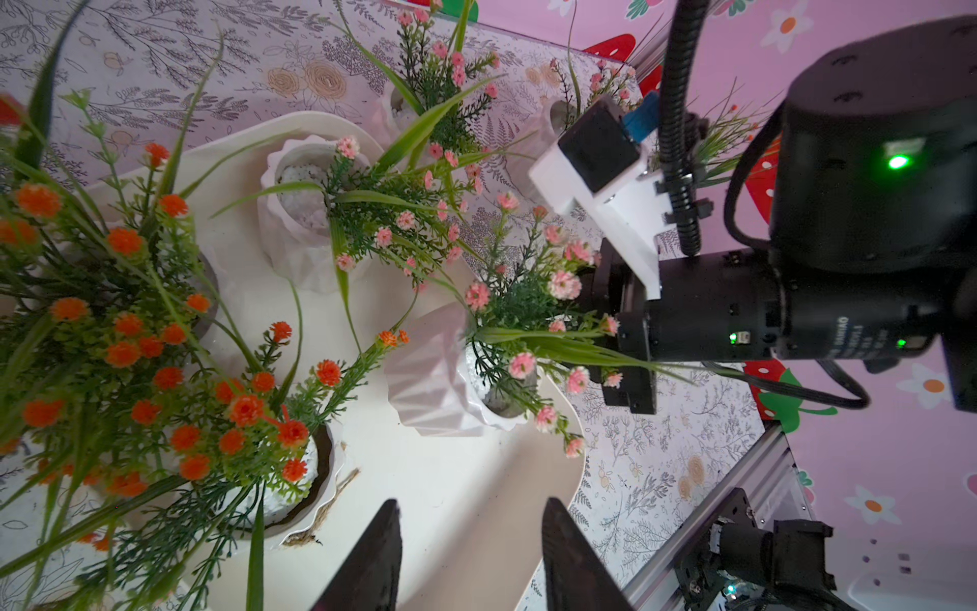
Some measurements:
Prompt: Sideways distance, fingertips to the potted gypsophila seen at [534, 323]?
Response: Roughly 2.6 cm right.

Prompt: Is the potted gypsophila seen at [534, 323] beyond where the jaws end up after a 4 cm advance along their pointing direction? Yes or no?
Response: Yes

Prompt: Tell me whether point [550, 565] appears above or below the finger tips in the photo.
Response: Point [550, 565] appears below the finger tips in the photo.

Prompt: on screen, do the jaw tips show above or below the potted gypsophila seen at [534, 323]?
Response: In the image, the jaw tips are below the potted gypsophila seen at [534, 323].

